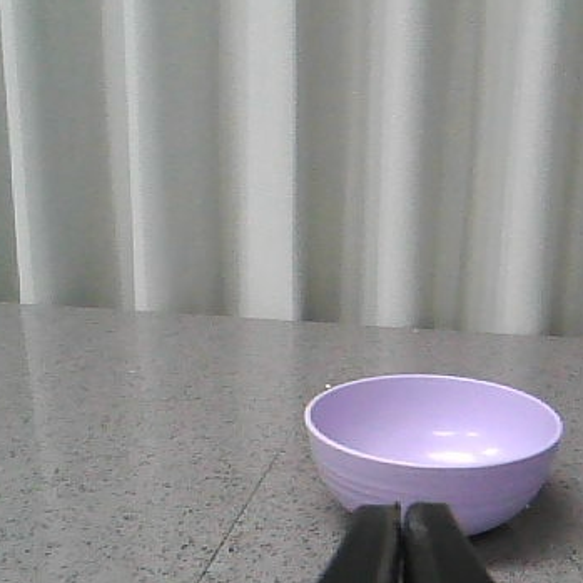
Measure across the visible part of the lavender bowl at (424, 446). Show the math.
Real span ~ 12.5 cm
Edges: (306, 423), (548, 471)
Apparent span = sqrt((548 - 306)**2 + (471 - 423)**2) = 247 px
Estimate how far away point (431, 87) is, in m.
0.791
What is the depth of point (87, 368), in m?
0.672
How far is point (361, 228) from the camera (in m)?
0.846
